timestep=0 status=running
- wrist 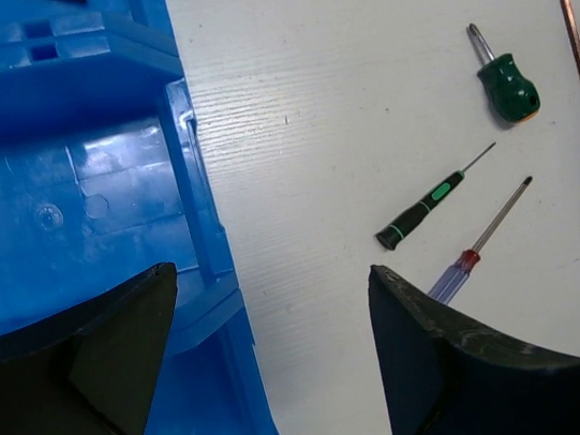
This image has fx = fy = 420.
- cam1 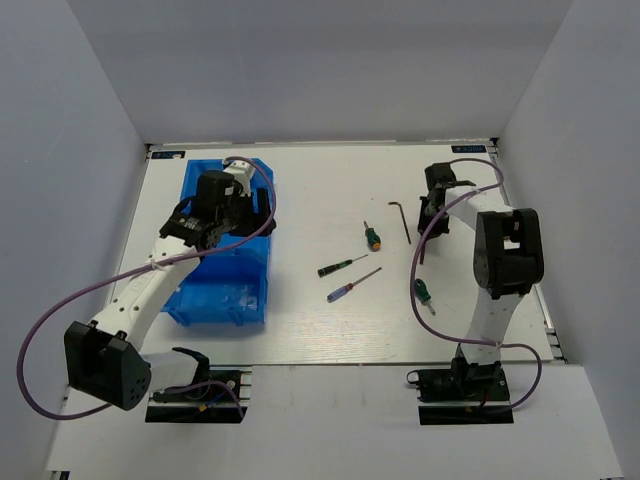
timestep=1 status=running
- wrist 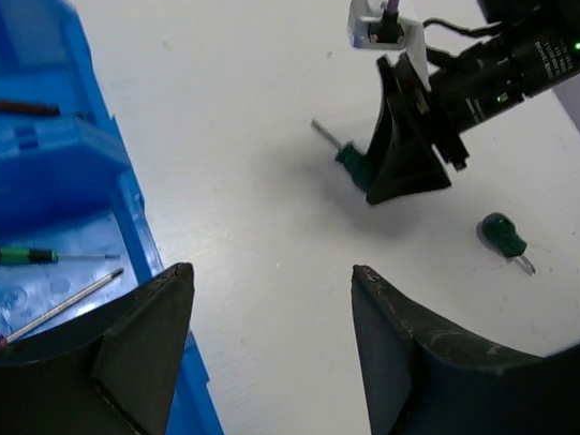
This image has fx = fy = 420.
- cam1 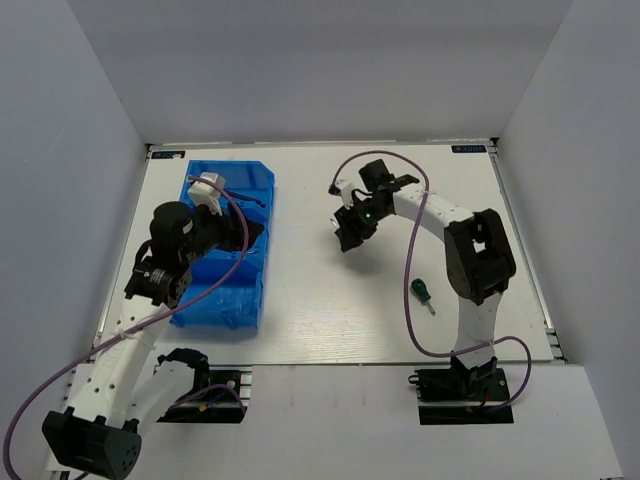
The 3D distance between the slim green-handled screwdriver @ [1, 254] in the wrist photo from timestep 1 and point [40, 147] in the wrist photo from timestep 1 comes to 114mm.
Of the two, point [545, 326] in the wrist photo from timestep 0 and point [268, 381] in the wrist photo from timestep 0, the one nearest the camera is point [268, 381] in the wrist photo from timestep 0.
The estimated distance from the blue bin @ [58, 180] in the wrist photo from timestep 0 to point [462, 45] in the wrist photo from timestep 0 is 355mm.
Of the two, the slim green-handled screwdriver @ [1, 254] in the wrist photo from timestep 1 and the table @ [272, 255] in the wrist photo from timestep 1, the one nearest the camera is the slim green-handled screwdriver.
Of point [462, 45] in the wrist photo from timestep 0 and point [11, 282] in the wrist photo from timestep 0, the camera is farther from point [462, 45] in the wrist photo from timestep 0.
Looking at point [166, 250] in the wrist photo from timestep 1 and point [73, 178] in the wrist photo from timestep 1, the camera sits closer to point [73, 178] in the wrist photo from timestep 1.
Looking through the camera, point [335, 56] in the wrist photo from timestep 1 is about 550mm away.
